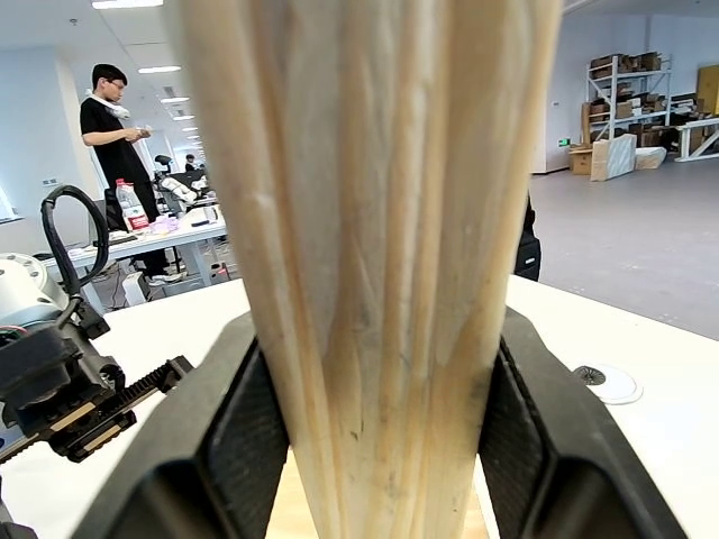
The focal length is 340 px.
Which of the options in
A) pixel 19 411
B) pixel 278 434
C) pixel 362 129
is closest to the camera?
pixel 362 129

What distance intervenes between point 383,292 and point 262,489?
0.145 feet

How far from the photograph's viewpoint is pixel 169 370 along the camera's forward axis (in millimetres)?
242

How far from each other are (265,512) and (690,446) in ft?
0.98

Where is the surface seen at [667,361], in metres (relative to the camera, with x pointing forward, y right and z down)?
(0.318, 0.274, 0.072)

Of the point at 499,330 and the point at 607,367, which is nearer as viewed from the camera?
the point at 499,330

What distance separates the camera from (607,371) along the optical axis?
0.32 meters

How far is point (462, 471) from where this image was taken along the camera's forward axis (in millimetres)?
74

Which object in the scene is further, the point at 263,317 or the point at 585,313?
the point at 585,313

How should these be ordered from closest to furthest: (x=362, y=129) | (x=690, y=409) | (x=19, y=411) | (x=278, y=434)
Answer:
(x=362, y=129) → (x=278, y=434) → (x=19, y=411) → (x=690, y=409)

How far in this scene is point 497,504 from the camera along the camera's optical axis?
0.06 metres

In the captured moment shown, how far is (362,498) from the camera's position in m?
0.08

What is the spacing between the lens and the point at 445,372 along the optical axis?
0.06 metres

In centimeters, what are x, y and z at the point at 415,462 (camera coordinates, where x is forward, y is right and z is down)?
(7.1, 0.8, 3.7)

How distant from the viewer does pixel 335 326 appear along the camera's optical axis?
0.197ft

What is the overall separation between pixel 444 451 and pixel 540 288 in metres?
0.49

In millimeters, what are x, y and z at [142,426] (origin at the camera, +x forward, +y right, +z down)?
(57, -39, 23)

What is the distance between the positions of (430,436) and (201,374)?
4.5cm

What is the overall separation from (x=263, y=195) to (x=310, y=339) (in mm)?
26

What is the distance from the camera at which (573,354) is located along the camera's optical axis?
1.153 ft

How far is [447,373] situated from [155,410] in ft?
0.17

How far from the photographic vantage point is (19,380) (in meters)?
0.16
